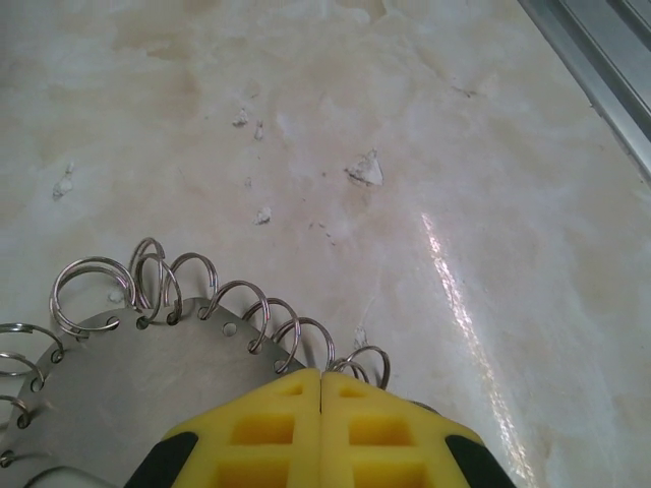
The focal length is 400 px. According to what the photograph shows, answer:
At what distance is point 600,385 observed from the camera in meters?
0.118

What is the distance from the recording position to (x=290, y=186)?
0.491 feet

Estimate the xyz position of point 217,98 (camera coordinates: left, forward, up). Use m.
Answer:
(0.043, 0.169, 0.063)

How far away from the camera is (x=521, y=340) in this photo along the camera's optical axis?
12.4 centimetres

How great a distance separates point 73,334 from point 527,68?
20.6 centimetres

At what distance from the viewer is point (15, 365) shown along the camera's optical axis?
122mm

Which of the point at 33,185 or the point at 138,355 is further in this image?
the point at 33,185

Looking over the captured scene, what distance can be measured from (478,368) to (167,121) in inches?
5.84

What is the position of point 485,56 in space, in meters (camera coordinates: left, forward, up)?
(-0.075, 0.179, 0.086)

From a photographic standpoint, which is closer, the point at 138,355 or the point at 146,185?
the point at 138,355

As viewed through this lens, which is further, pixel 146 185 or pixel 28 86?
pixel 28 86

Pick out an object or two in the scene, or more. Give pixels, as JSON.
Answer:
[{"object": "keyring", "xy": [136, 288]}]

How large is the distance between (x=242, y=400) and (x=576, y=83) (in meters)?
0.186

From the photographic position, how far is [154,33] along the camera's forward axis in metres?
0.188

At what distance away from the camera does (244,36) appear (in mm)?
186

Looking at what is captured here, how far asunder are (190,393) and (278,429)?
51 mm

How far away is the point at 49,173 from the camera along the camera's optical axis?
15.4 cm

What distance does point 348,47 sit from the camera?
0.182m
